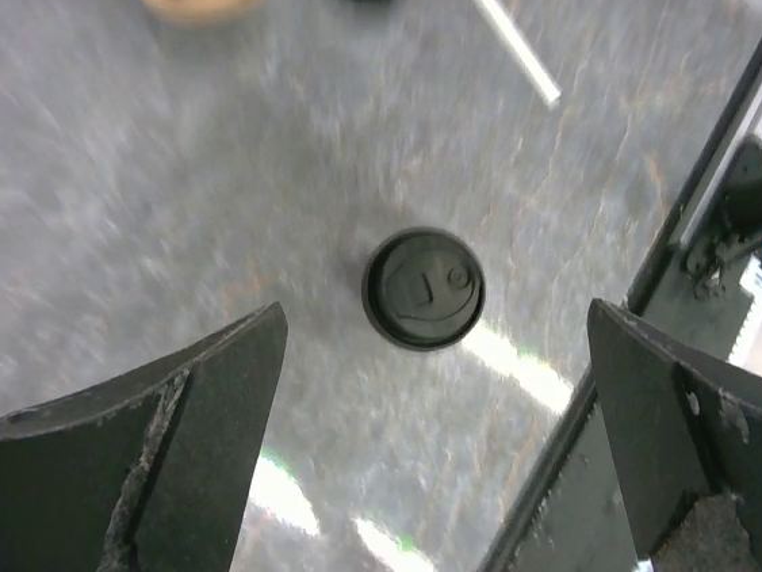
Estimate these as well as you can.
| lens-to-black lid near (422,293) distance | 36.4cm |
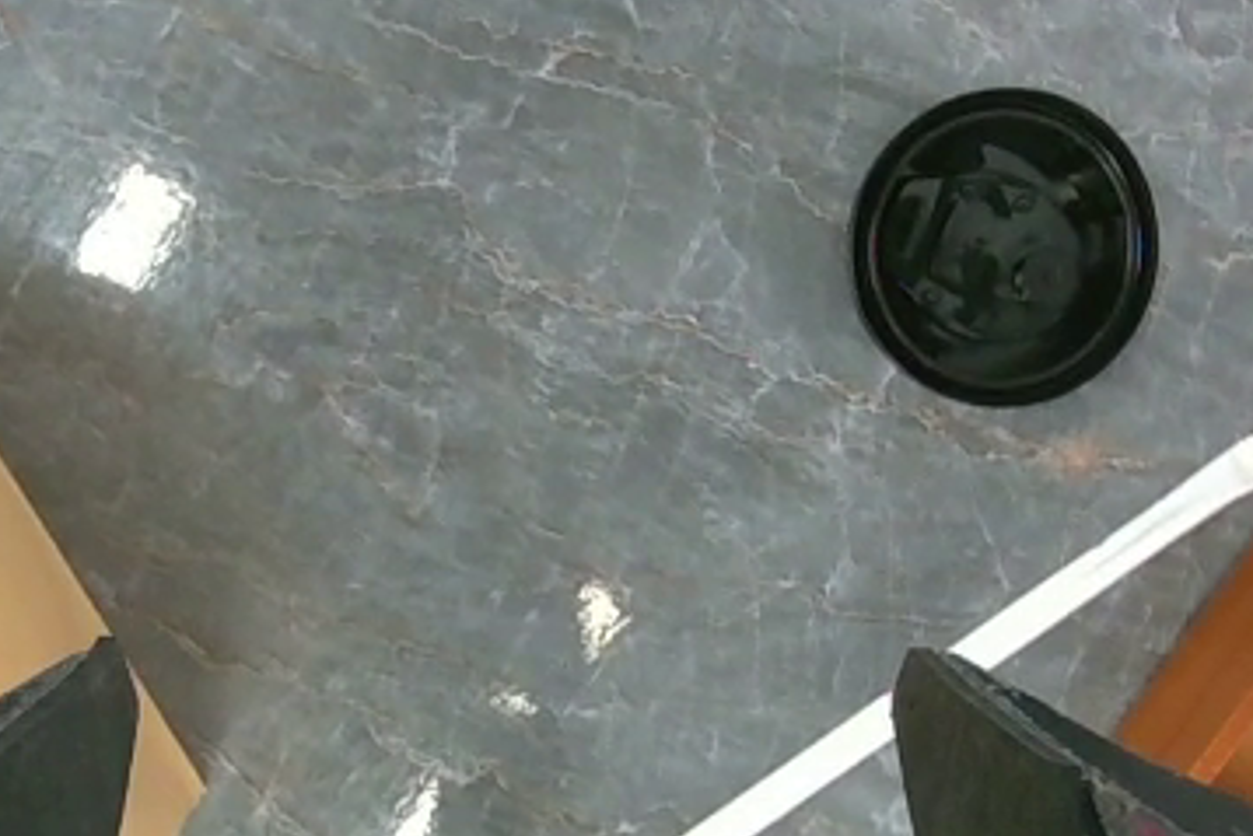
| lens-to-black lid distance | 40.4cm |
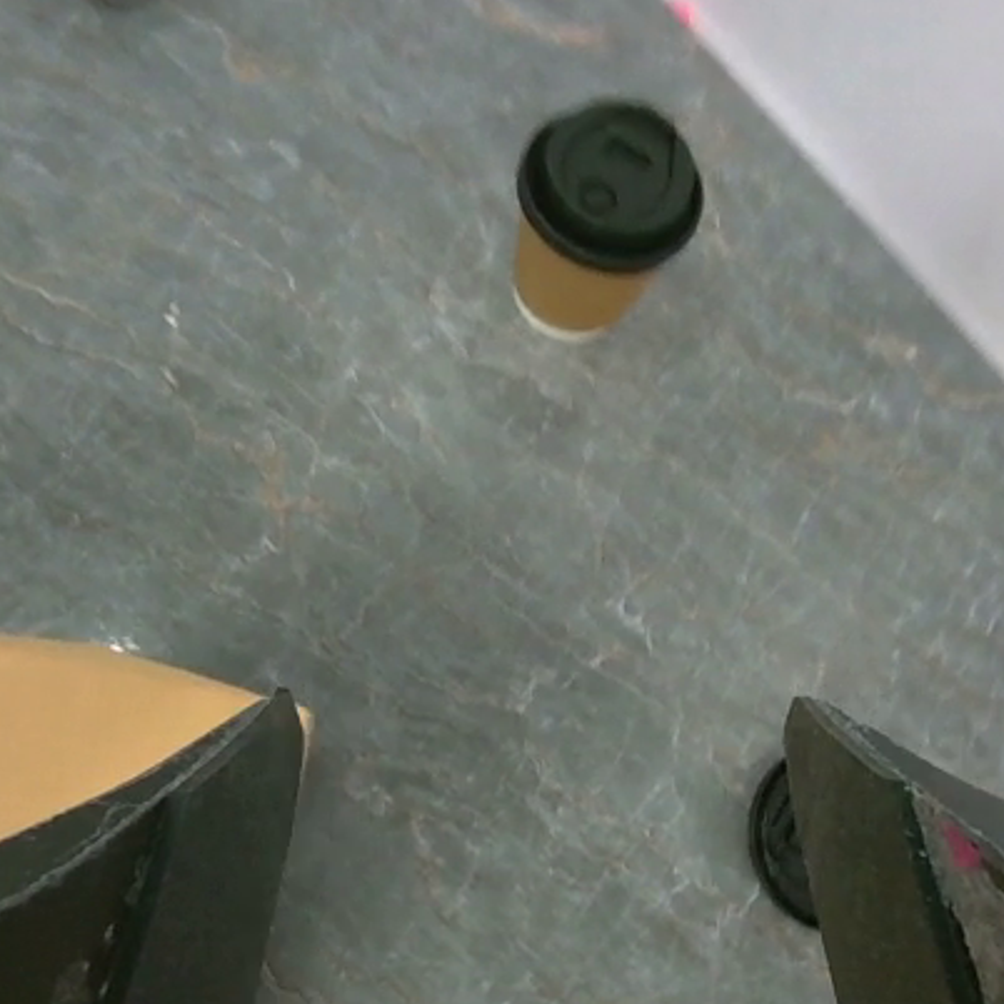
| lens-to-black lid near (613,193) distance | 44.4cm |
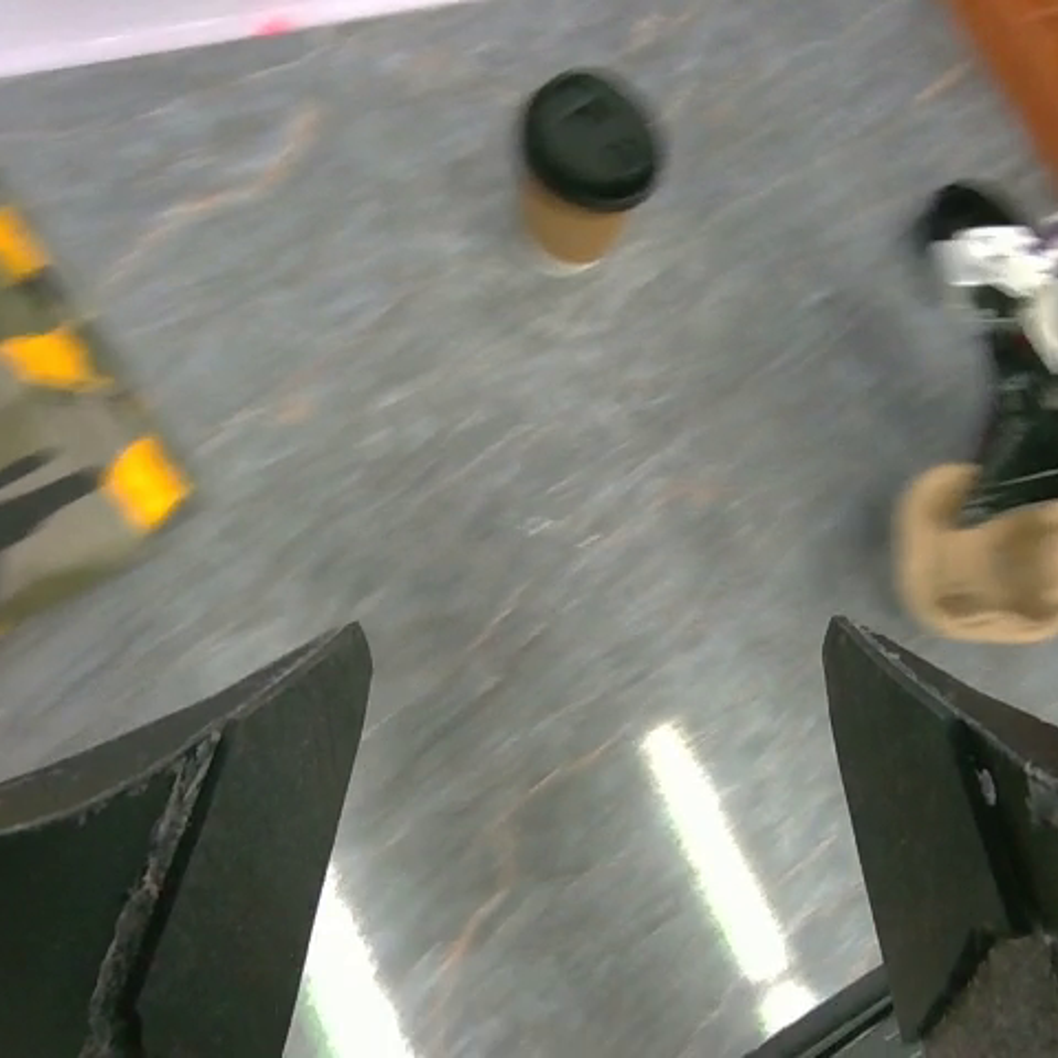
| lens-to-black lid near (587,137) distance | 48.6cm |
